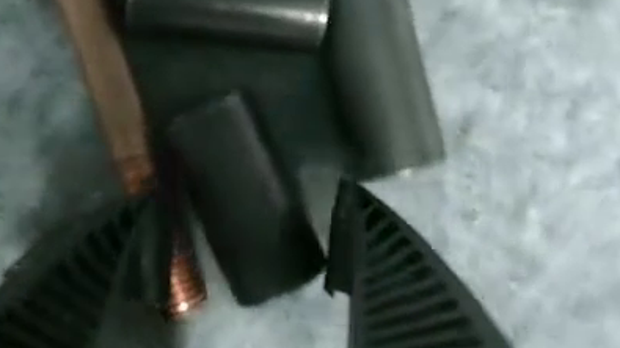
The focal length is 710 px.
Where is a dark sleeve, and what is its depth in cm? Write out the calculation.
Pixel: (234, 166)
Edge pixels: (201, 104), (290, 291)
Span in the image = sqrt((290 - 201)**2 + (291 - 104)**2) = 207 px
True span ~ 3.5 cm
Depth = focal length * true span / span in the image = 710 * 3.5 / 207 = 12.0 cm
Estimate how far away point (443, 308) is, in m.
0.10
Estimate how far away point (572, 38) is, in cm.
13.9
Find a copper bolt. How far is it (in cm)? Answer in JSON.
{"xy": [93, 41], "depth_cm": 12.1}
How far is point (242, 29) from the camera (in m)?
0.12
